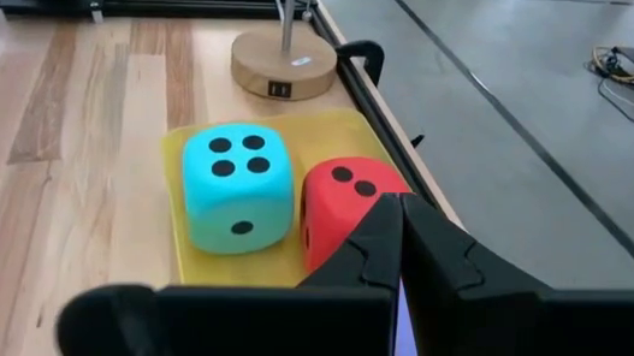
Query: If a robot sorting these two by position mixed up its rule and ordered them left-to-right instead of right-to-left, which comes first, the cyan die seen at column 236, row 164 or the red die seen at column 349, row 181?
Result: The cyan die
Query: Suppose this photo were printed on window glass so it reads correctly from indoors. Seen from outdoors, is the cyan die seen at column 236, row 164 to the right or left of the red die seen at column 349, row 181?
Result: Right
